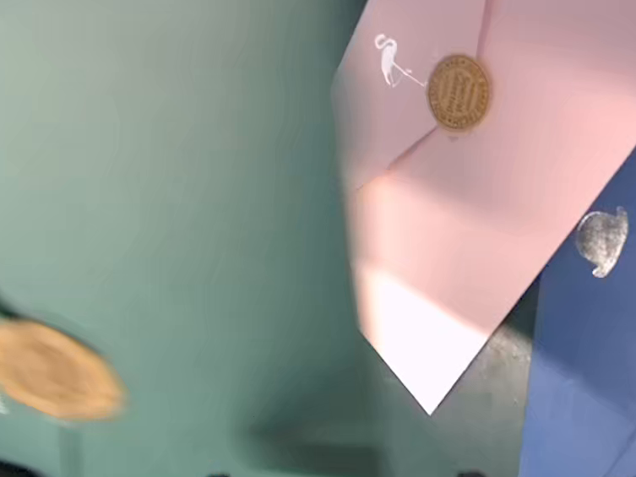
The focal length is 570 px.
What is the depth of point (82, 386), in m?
0.106
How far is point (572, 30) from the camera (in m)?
0.180
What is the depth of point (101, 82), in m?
0.065
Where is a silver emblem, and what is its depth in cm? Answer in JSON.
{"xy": [602, 229], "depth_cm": 18.4}
